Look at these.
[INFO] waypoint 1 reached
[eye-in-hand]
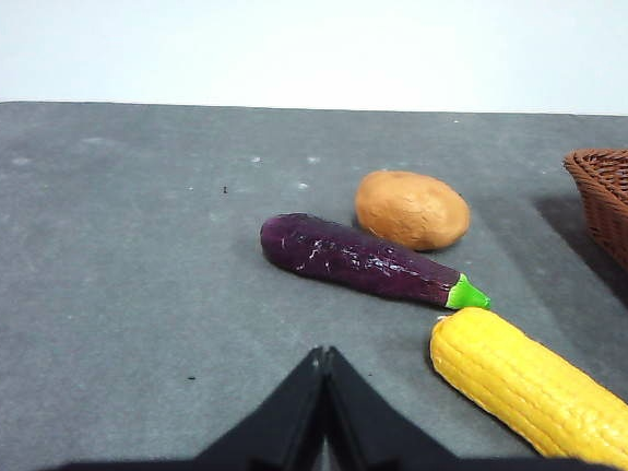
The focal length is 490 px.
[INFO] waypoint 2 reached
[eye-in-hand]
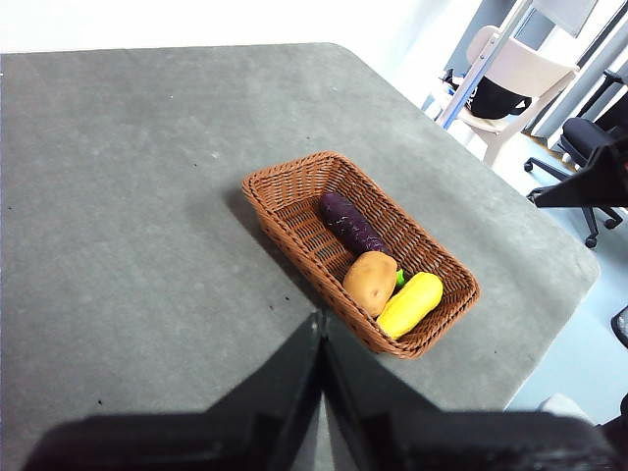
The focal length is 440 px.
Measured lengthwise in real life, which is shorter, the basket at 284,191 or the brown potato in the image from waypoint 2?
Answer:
The brown potato
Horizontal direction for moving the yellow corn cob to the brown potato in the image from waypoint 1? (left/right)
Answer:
Left
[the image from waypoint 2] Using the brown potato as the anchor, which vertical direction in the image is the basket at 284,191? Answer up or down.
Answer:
Up
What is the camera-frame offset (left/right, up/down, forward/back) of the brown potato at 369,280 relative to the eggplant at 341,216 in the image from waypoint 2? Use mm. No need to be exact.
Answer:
28 mm right / 76 mm down / 98 mm back
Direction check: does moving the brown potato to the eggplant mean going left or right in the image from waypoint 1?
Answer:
Left
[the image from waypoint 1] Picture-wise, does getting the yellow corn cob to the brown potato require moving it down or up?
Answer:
Up
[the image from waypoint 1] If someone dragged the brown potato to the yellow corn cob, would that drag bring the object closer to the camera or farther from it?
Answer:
Closer
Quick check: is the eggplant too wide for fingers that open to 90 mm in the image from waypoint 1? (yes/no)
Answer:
No
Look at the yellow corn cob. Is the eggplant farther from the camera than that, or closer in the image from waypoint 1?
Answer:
Farther
